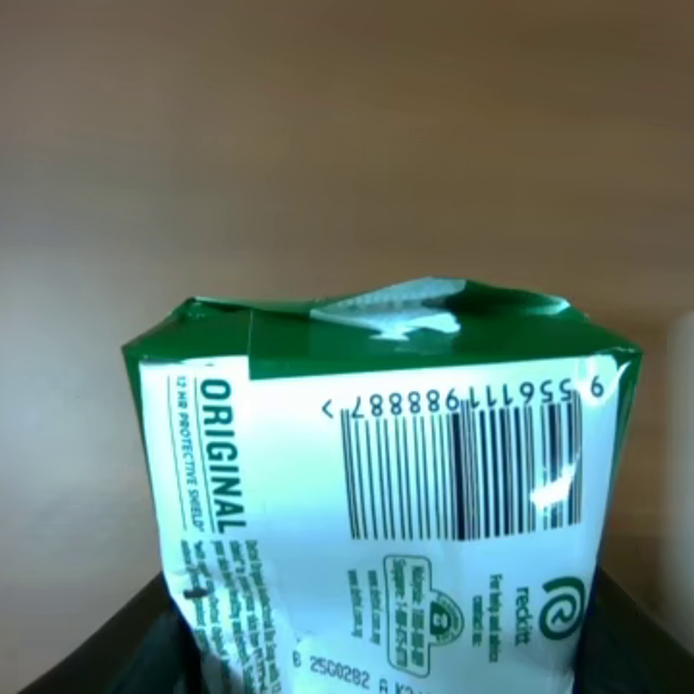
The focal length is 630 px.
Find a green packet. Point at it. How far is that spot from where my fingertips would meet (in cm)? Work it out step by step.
Where the fingertips would meet: pixel (384, 569), depth: about 9.5 cm
Green packet: pixel (382, 427), depth: about 6.2 cm
Forward = object depth - fingertip depth = 6.2 - 9.5 = -3.3 cm
Right of the fingertips: about 0.0 cm
Down from the fingertips: about -2.6 cm
Distance = sqrt(forward^2 + right^2 + down^2) = sqrt((-3.3)^2 + 0.0^2 + (-2.6)^2) = 4.2 cm
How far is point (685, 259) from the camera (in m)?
0.363
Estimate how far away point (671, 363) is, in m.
0.347
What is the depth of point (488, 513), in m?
0.064
